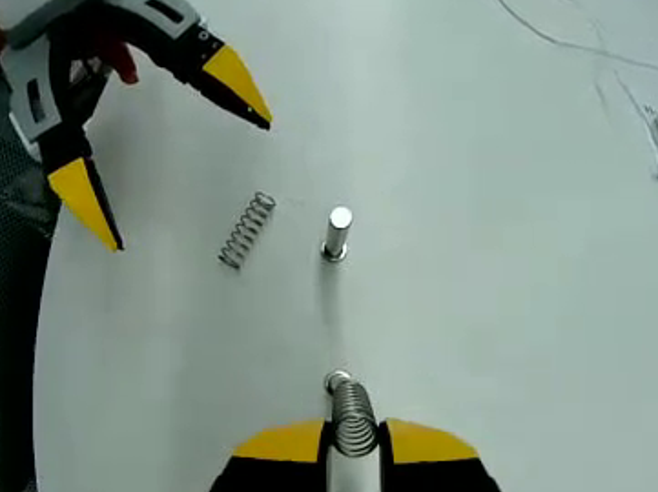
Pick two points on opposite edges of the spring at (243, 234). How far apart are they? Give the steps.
Real span ≈ 5.4 cm
Edges: (226, 264), (267, 195)
Span in pixels = √((267 - 226)² + (264 - 195)²) = 80 px
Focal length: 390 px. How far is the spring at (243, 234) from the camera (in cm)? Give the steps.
Distance from the camera = focal length · real span / span in pixels = 390 · 5.4 / 80 = 26.3 cm
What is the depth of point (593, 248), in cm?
28.2
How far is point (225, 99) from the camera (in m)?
0.183
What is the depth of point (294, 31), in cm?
31.7
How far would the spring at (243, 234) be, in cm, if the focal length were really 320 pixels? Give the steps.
Distance from the camera = focal length · real span / span in pixels = 320 · 5.4 / 80 = 21.6 cm
